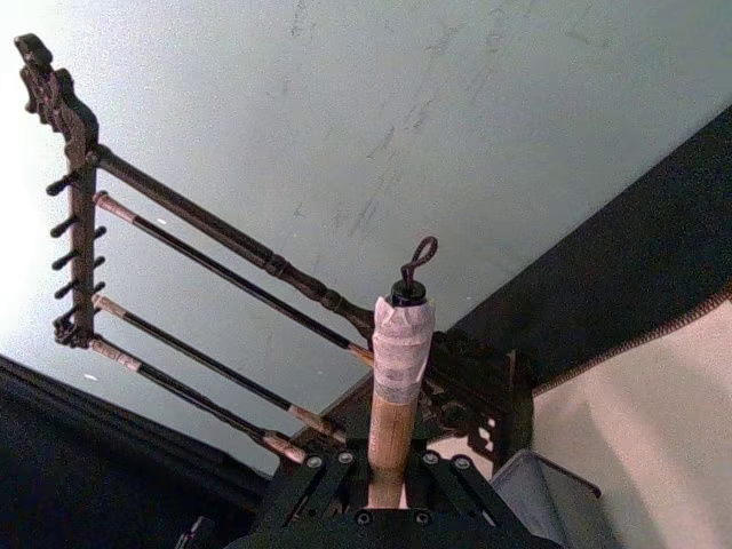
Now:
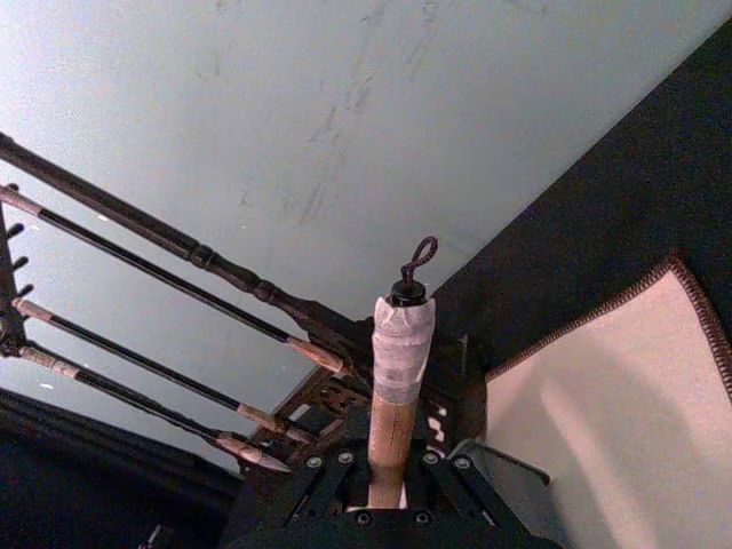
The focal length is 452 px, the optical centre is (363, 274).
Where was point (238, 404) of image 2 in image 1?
[289, 404]
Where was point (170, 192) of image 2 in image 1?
[229, 200]
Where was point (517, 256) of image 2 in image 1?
[565, 276]
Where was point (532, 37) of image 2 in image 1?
[591, 67]
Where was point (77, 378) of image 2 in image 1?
[139, 371]
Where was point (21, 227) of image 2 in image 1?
[104, 229]
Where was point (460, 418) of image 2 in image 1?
[509, 429]
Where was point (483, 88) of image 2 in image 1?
[539, 114]
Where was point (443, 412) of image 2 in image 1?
[491, 423]
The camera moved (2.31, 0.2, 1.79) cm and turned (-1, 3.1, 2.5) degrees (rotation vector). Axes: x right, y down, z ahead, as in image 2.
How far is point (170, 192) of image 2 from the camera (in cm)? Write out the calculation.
In image 1: (229, 200)
Lens distortion: small
Without the rotation = (229, 200) rotated by (1, -3.1, -2.5) degrees = (198, 197)
Disparity in x = 198 - 170 = 28 px
Pixels from centre = 198 - 363 = -165 px
Depth = (focal length * move right - pixels from centre * move ahead) / disparity = (452 * 2.31 - (-165) * 1.79) / 28 = (1044.12 - (-295.35)) / 28 = 1339.47 / 28 = 47.8 cm
